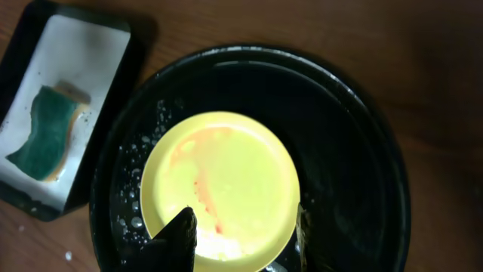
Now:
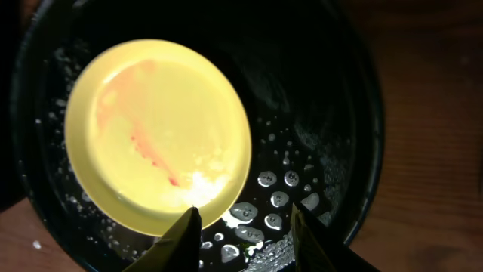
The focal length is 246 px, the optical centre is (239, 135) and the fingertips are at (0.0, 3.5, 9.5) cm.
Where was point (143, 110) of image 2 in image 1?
[212, 163]
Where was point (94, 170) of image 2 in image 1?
[154, 199]
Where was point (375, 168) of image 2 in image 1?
[398, 263]
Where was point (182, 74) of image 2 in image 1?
[251, 143]
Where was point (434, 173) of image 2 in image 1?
out of view
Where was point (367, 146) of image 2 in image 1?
[394, 242]
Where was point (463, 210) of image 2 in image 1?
out of view
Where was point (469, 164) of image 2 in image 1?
out of view
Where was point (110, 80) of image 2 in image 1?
[193, 133]
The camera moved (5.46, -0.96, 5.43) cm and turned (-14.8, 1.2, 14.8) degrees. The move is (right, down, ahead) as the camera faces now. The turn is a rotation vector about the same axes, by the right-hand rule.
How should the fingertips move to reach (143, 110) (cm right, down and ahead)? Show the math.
Same point in image 1: (212, 163)
Lens distortion: small
With the camera's turn undone = (212, 163) rotated by (14.8, -1.2, -14.8) degrees = (207, 106)
Disparity in x = 207 - 143 = 64 px
Pixels from centre = 207 - 239 = -32 px
Depth = (focal length * move right - pixels from centre * move ahead) / disparity = (246 * 5.46 - (-32) * 5.43) / 64 = (1343.16 - (-173.76)) / 64 = 1516.92 / 64 = 23.7 cm
Right of the camera = (x - centre x) * depth / focal length = (143 - 239) * 23.7 / 246 = -9.2 cm
Down from the camera = (y - centre y) * depth / focal length = (110 - 135) * 23.7 / 246 = -2.4 cm
From the fingertips = (right, down, depth) - fingertips = (-9.2, -2.4, 23.7) - (0.0, 3.5, 9.5) = (-9.2, -5.9, 14.2) cm
Between the fingers? no
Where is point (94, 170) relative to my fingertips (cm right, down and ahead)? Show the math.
Same point in image 1: (154, 199)
Lens distortion: small
With the camera's turn undone = (154, 199) rotated by (14.8, -1.2, -14.8) degrees = (163, 154)
Disparity in x = 163 - 94 = 69 px
Pixels from centre = 163 - 239 = -76 px
Depth = (focal length * move right - pixels from centre * move ahead) / disparity = (246 * 5.46 - (-76) * 5.43) / 69 = (1343.16 - (-412.68)) / 69 = 1755.84 / 69 = 25.4 cm
Right of the camera ~ -15.1 cm
Down from the camera ~ 3.7 cm
From the fingertips = (right, down, depth) - fingertips = (-15.1, 3.7, 25.4) - (0.0, 3.5, 9.5) = (-15.1, 0.2, 15.9) cm
Between the fingers? no
